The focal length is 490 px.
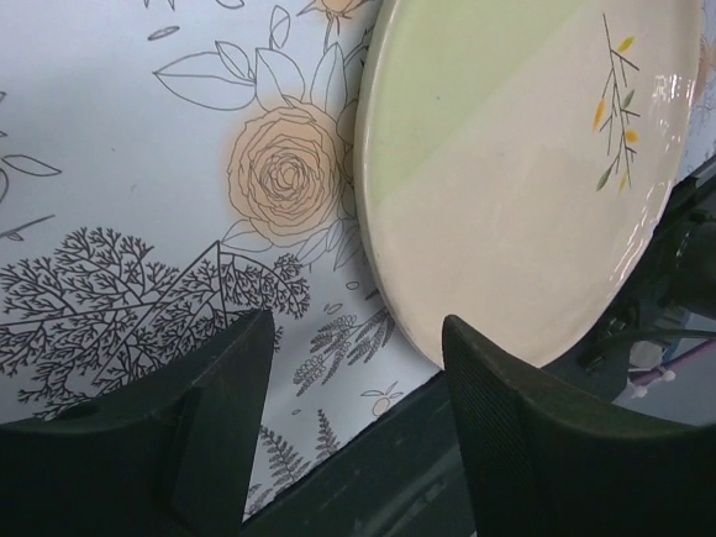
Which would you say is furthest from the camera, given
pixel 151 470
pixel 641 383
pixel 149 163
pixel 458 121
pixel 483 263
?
pixel 641 383

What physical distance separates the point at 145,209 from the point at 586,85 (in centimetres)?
18.8

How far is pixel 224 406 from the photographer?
101 mm

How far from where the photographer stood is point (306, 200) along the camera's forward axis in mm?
149

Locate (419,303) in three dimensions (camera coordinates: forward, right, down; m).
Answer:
(0.183, 0.023, 0.013)

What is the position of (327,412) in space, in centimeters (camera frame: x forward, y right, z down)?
(18.0, -1.1, 5.4)

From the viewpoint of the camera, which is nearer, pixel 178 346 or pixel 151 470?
pixel 151 470

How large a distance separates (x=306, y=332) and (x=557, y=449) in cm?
11.1

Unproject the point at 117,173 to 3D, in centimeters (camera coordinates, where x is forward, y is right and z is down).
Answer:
(11.6, -5.8, -2.3)

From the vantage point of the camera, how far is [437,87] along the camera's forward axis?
161mm

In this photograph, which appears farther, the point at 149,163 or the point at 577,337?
the point at 577,337

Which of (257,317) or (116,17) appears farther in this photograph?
(257,317)

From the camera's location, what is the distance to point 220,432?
0.098 m

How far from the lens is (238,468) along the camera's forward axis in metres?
0.111

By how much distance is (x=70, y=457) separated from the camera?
0.049 m

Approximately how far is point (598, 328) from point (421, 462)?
142 millimetres

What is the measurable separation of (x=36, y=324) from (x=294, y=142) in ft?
0.267

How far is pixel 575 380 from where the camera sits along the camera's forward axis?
29.1cm

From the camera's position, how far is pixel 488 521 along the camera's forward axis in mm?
95

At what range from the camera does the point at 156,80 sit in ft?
0.378

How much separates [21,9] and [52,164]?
0.031 meters

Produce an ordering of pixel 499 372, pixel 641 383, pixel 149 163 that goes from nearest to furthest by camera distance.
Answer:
pixel 499 372
pixel 149 163
pixel 641 383

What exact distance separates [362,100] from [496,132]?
2.53 inches
